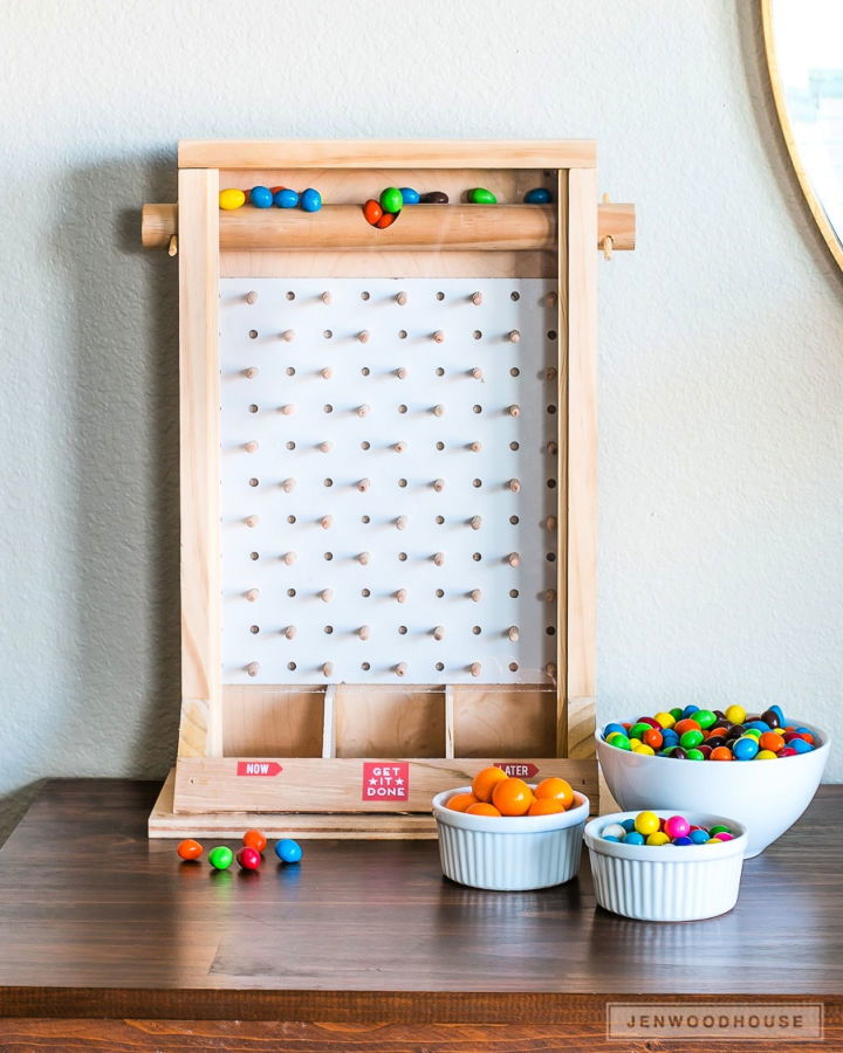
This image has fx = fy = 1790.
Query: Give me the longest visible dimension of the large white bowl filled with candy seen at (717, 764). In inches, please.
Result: 5.5
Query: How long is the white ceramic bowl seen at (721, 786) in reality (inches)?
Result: 5.1
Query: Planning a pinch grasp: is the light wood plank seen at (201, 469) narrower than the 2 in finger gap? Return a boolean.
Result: True
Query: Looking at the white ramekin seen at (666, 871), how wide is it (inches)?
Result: 3.6
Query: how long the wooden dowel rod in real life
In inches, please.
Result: 13.2
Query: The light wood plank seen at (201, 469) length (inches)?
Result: 15.8
